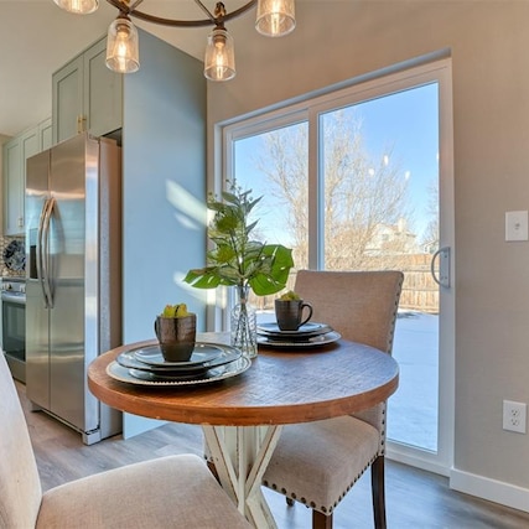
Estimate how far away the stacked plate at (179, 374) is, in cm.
83.4
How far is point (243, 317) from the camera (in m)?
1.09
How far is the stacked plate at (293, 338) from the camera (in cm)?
120.5
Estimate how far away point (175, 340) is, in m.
0.86
